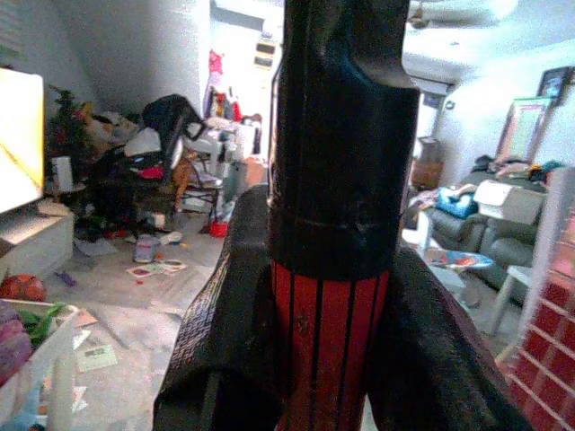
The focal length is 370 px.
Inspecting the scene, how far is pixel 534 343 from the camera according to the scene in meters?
0.611

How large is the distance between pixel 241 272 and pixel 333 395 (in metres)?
0.029

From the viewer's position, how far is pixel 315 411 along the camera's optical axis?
0.069 m

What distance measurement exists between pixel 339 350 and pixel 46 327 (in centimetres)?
108.8

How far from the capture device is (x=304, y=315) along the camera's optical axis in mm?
62

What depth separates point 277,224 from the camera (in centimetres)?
6.1

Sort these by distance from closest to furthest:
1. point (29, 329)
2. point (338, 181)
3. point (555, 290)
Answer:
point (338, 181), point (555, 290), point (29, 329)

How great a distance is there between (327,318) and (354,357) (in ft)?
0.034

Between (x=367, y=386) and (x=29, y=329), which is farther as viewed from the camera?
(x=29, y=329)

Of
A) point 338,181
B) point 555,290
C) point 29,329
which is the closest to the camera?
point 338,181

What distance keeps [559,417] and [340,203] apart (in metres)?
0.713

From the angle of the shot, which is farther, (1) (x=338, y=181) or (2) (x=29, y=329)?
(2) (x=29, y=329)

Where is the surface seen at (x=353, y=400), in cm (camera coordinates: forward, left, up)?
(6.9, -1.2, -3.6)

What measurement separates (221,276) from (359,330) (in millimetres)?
26

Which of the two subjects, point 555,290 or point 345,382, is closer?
point 345,382

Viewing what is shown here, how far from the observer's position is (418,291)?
0.065 metres

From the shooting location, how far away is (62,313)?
0.981 metres

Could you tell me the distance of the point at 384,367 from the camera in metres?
0.062

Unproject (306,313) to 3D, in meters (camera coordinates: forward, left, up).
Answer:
(0.061, -0.003, -0.018)

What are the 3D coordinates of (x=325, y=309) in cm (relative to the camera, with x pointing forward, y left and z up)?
(6.0, -0.6, -1.7)

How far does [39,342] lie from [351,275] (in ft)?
3.521

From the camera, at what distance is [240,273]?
0.066 metres

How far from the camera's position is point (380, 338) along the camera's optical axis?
2.53 inches
